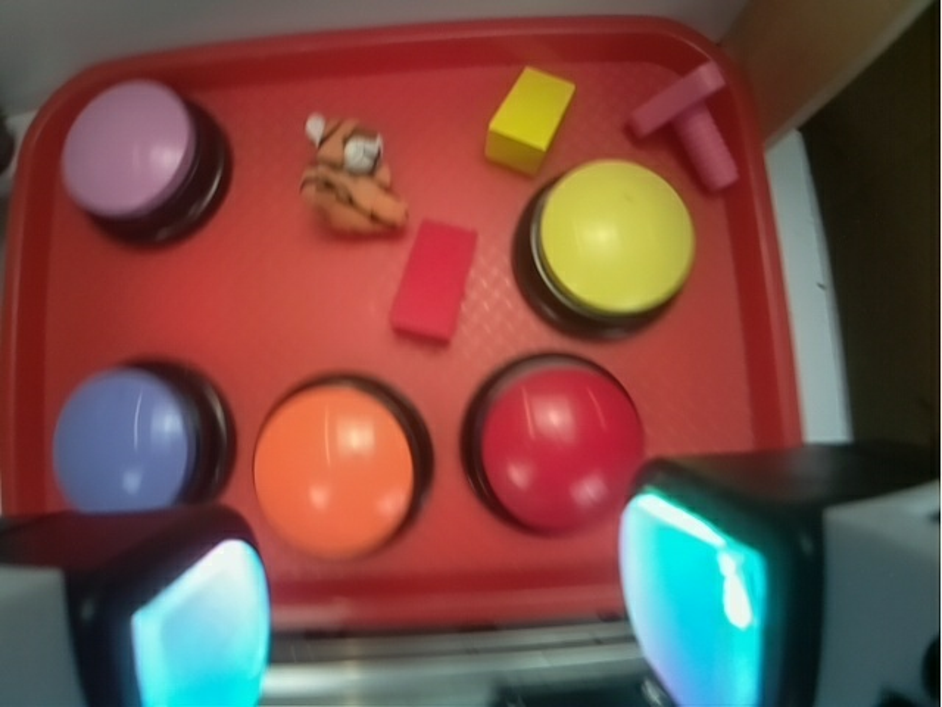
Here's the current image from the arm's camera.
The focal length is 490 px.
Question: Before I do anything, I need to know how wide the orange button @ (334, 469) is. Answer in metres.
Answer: Approximately 0.07 metres.

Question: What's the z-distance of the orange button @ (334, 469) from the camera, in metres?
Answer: That's 0.21 metres.

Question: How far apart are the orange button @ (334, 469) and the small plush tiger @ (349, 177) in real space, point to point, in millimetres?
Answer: Roughly 134 millimetres.

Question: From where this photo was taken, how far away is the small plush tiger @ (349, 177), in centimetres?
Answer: The small plush tiger @ (349, 177) sits about 22 centimetres away.

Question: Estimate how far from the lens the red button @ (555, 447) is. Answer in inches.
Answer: Depth: 8 inches.

